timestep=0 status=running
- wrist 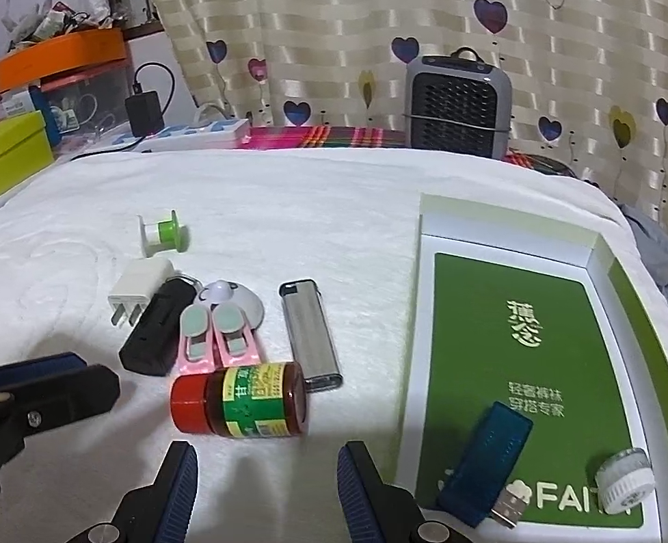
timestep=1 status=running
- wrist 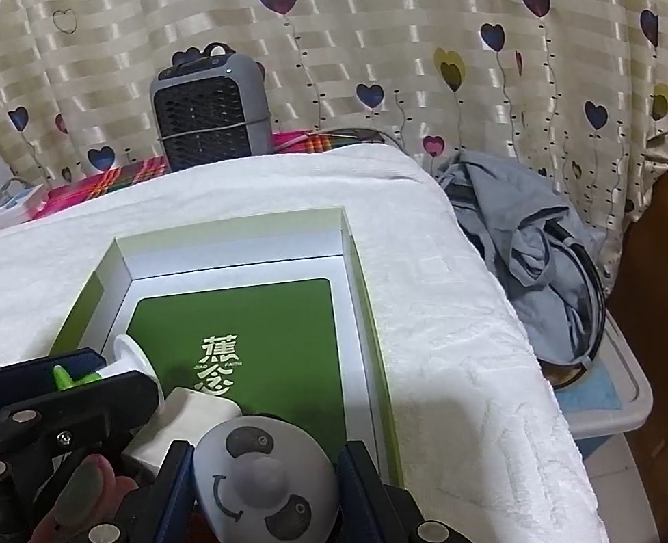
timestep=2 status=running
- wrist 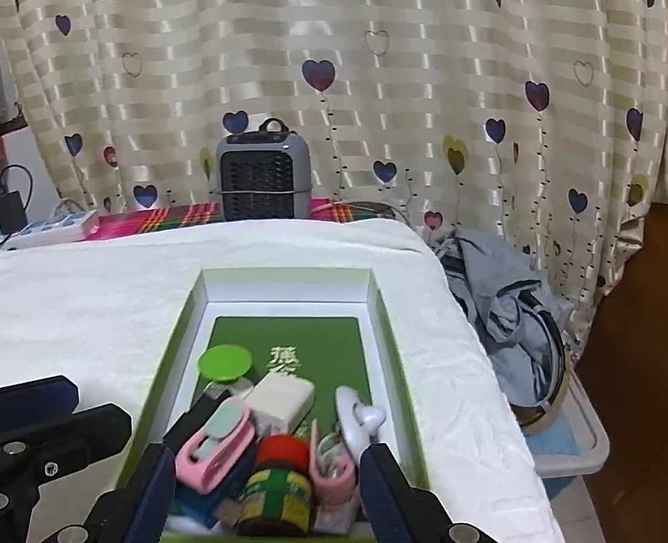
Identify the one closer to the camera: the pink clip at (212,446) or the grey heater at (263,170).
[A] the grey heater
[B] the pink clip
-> [B] the pink clip
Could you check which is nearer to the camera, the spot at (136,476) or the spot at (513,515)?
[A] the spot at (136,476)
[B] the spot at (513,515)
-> [A] the spot at (136,476)
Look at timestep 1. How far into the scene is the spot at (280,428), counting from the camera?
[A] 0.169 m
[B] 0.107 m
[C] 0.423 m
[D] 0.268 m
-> [B] 0.107 m
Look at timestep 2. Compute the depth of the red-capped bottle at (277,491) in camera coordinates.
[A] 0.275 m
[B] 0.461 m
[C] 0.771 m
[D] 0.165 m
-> [D] 0.165 m
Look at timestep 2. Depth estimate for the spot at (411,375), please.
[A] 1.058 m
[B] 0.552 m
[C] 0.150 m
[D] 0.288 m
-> [D] 0.288 m
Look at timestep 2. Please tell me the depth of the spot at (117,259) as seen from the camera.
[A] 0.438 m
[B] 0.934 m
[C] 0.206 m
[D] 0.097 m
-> [A] 0.438 m
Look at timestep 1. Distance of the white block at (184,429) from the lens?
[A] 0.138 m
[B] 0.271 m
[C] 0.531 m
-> [A] 0.138 m
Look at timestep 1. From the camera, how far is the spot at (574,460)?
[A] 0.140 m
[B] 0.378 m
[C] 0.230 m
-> [A] 0.140 m
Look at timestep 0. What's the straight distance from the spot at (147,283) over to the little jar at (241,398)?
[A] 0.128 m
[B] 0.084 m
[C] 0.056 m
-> [A] 0.128 m
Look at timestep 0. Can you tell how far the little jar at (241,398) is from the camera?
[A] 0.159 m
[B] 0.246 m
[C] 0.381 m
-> [A] 0.159 m
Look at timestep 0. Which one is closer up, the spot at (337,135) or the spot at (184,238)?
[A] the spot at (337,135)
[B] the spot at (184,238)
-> [B] the spot at (184,238)
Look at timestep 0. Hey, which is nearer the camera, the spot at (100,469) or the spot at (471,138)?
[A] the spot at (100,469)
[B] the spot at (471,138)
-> [A] the spot at (100,469)
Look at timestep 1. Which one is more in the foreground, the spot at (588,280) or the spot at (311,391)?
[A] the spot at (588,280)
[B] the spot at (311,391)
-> [B] the spot at (311,391)
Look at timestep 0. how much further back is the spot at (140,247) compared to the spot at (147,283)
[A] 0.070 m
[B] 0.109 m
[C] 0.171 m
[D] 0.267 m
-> [A] 0.070 m
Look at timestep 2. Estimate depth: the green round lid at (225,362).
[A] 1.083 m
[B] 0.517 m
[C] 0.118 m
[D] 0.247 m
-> [D] 0.247 m
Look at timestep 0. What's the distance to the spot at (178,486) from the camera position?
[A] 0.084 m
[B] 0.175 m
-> [A] 0.084 m
